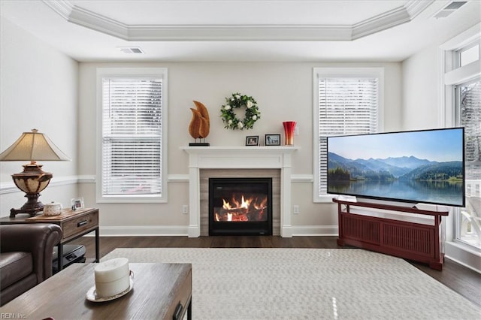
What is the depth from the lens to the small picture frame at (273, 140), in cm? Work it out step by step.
Edges: (264, 140), (280, 140)
Physical span across the view ≈ 24.1 cm
Span in pixels = 280 − 264 = 16 px
Focal length ≈ 260 px
Distance = focal length × physical span / span in pixels = 260 × 24.1 / 16 = 391.6 cm
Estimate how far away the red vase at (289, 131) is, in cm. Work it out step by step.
Edges: (289, 121), (289, 145)
Physical span across the view ≈ 36.3 cm
Span in pixels = 145 − 121 = 24 px
Distance = focal length × physical span / span in pixels = 260 × 36.3 / 24 = 393.2 cm
